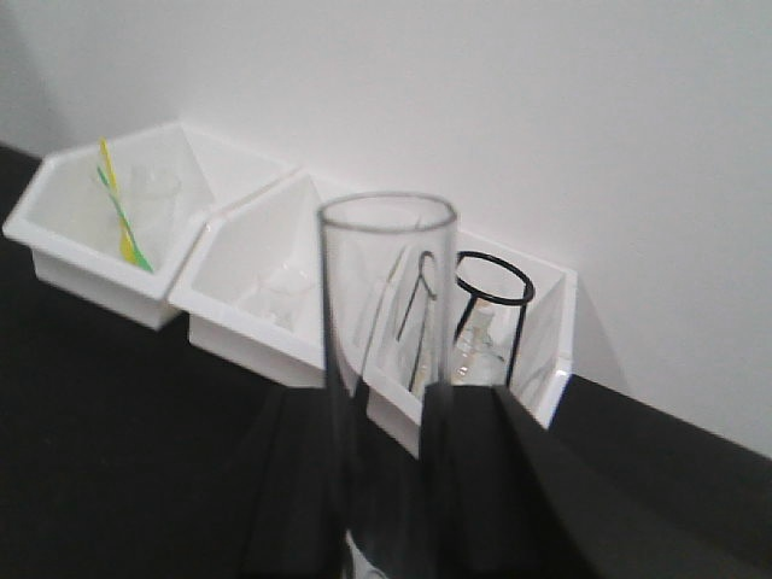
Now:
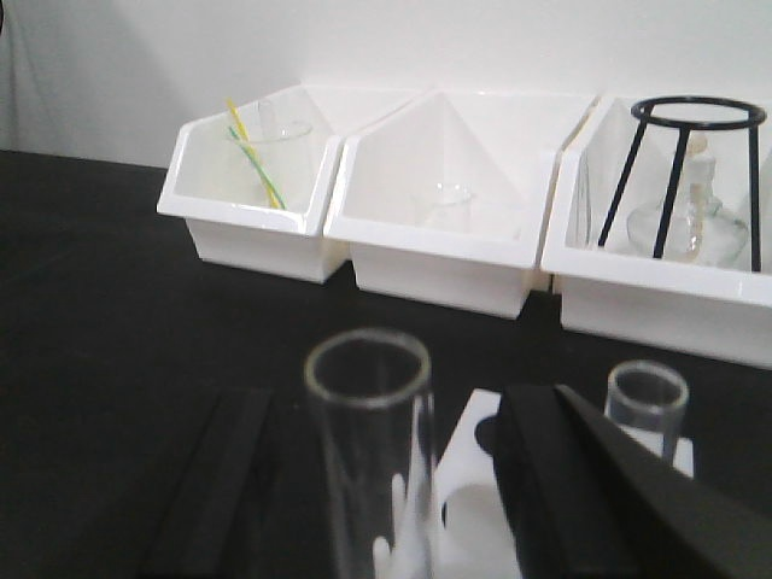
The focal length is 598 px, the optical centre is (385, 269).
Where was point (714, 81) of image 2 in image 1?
[516, 236]
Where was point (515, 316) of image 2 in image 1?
hidden
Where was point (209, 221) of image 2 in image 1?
[55, 257]
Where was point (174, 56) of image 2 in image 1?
[52, 48]
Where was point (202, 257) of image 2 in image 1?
[38, 275]
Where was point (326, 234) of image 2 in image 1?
[170, 301]
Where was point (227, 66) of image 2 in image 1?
[107, 78]
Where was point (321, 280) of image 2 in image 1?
[156, 327]
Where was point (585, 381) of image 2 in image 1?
hidden
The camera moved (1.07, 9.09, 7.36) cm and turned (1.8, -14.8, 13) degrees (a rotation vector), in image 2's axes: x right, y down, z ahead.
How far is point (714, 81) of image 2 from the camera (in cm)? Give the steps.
In image 1: (516, 236)
Lens distortion: small
With the camera's turn undone = (516, 236) rotated by (-1.8, 14.8, -13) degrees = (680, 203)
Disparity in y = 203 − 81 = 122 px
Pixels from centre = 203 − 269 = -66 px
Depth = (focal length × move down − pixels from centre × move ahead) / disparity = (598 × 9.09 − (-66) × 7.36) / 122 = (5435.82 − (-485.76)) / 122 = 5921.58 / 122 = 48.5 cm
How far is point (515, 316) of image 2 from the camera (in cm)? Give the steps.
In image 1: hidden, so can't triangulate
Depth ≈ 42.5 cm
